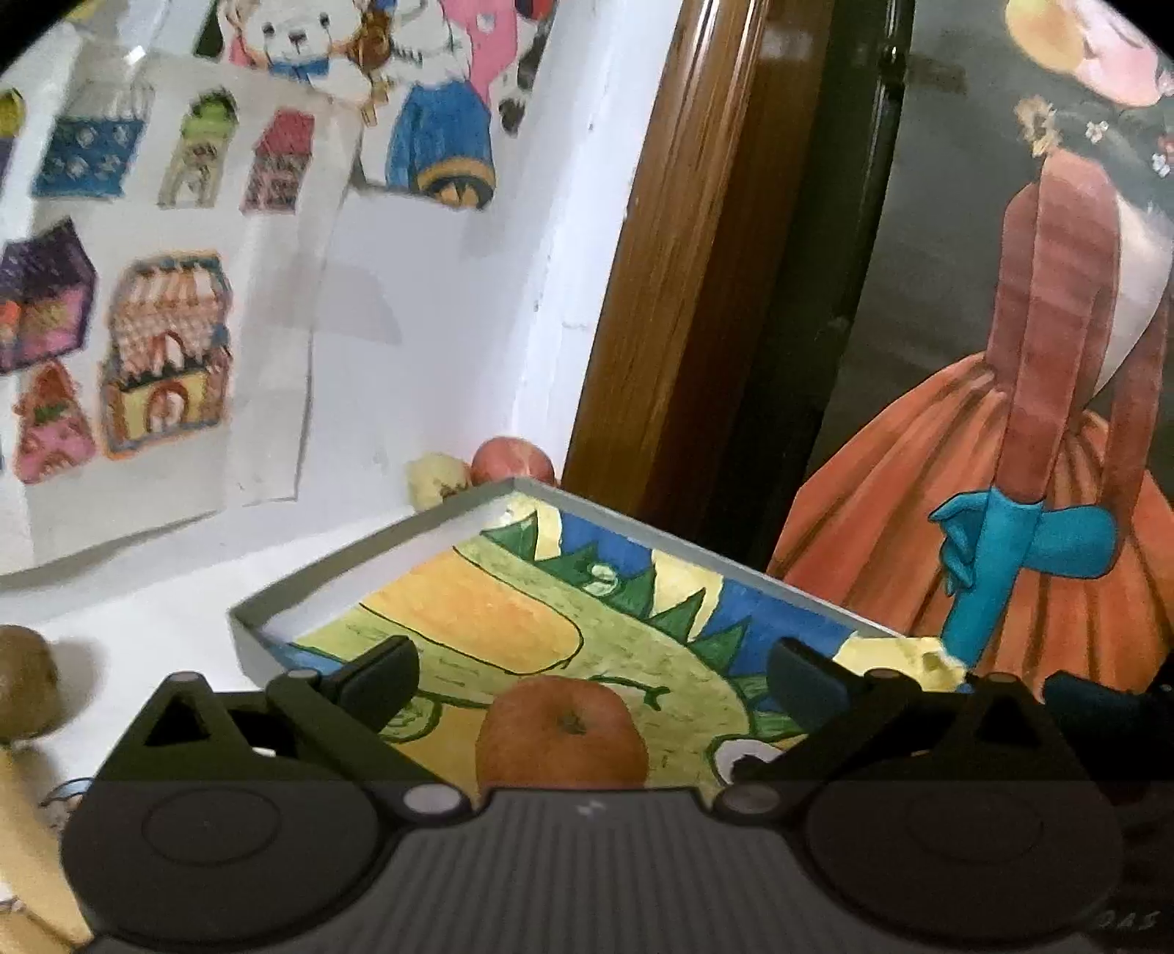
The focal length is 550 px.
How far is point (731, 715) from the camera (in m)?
0.270
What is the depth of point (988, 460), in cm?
47.7
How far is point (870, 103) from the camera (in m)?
0.427
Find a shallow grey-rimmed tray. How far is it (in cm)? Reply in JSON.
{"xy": [367, 562], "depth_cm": 28.9}
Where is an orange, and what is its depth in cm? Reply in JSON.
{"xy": [562, 742], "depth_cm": 16.9}
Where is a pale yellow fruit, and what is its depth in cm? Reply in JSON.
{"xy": [437, 478], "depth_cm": 38.3}
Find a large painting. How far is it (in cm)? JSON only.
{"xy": [1028, 441], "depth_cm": 44.7}
